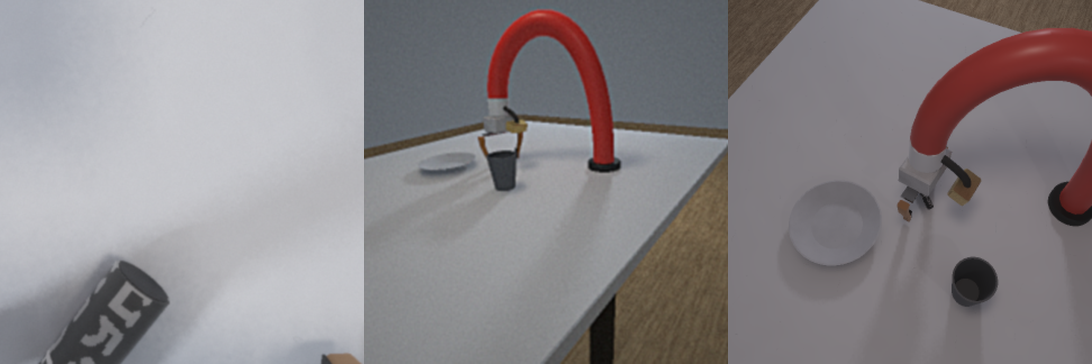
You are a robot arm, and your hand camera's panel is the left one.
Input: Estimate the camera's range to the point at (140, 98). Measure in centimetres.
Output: Measured from the camera, the point at (140, 98) is 10.5 centimetres away.
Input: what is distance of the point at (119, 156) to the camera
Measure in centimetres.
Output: The point at (119, 156) is at a depth of 10.7 centimetres.
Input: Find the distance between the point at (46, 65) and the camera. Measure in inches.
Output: Measured from the camera, the point at (46, 65) is 4.0 inches away.
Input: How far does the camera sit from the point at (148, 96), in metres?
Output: The point at (148, 96) has a depth from the camera of 0.105 metres.
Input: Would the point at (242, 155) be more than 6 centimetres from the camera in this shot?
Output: Yes.
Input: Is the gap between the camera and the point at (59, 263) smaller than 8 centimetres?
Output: No.
